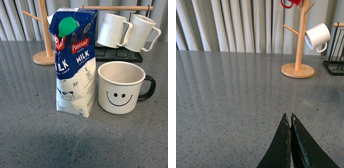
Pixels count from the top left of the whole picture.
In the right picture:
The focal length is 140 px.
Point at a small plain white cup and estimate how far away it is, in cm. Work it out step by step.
Location: (317, 36)
Opposite edges: (307, 44), (329, 33)
Size in the image = √((329 − 307)² + (44 − 33)²) = 25 px
Real size ≈ 8.7 cm
Depth = focal length × real size ÷ size in the image = 140 × 8.7 ÷ 25 = 48.7 cm
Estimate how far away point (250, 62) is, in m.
0.641
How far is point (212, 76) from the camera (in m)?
0.499
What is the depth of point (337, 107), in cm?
36.2
